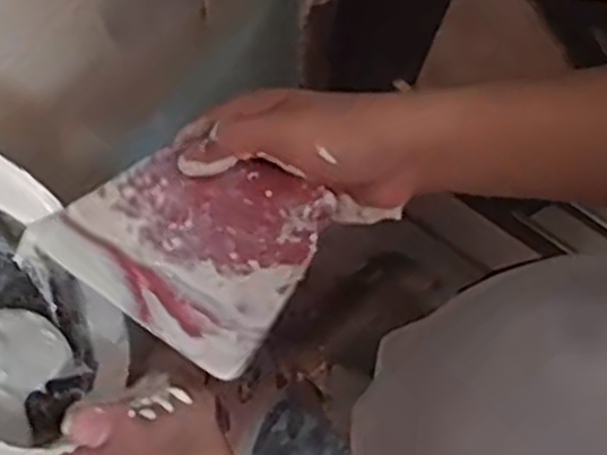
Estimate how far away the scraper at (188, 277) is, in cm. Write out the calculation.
Edges: (22, 251), (399, 209)
True size ~ 17.8 cm
Size in pixels = sqrt((399 - 22)**2 + (251 - 209)**2) = 379 px
Focal length ~ 840 px
Distance from the camera = focal length * true size / size in pixels = 840 * 17.8 / 379 = 39.5 cm
